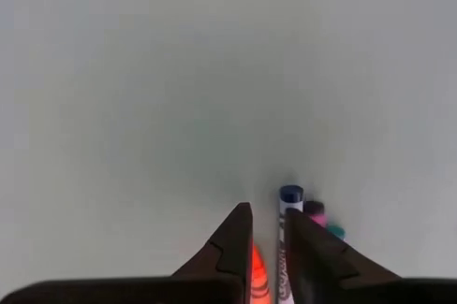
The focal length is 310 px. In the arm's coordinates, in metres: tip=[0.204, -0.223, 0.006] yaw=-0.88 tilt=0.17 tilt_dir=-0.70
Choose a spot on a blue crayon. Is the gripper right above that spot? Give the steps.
Blue crayon: at (290, 196)
Where the gripper would land: (261, 201)
Error right in the picture ≈ 0.009 m
Error up in the picture ≈ 0.007 m
Picture right, in the arm's axes = (cos(yaw), sin(yaw)) = (cos(-0.88), sin(-0.88)) = (0.637, -0.771)
Picture up, in the arm's axes = (-sin(yaw), cos(yaw)) = (0.771, 0.637)
Move = error right × picture right + error up × picture up = 0.009 × (0.637, -0.771) + 0.007 × (0.771, 0.637) = (0.011, -0.002) m
Goal = tip + move = (0.204, -0.223) + (0.011, -0.002) = (0.215, -0.225) m
Distance to move = √(0.011² + (-0.002)²) = 0.011 m
Lined up (within 0.02 m)? 0.011 < 0.02, so yes
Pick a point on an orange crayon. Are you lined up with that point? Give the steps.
Orange crayon: at (258, 285)
Where the gripper would land: (261, 201)
Error right in the picture ≈ -0.002 m
Error up in the picture ≈ -0.036 m
Picture right, in the arm's axes = (cos(yaw), sin(yaw)) = (cos(-0.88), sin(-0.88)) = (0.637, -0.771)
Picture up, in the arm's axes = (-sin(yaw), cos(yaw)) = (0.771, 0.637)
Move = error right × picture right + error up × picture up = -0.002 × (0.637, -0.771) + (-0.036) × (0.771, 0.637) = (-0.029, -0.021) m
Goal = tip + move = (0.204, -0.223) + (-0.029, -0.021) = (0.175, -0.244) m
Distance to move = √((-0.029)² + (-0.021)²) = 0.036 m
Lined up (within 0.02 m)? 0.036 ≥ 0.02, so no
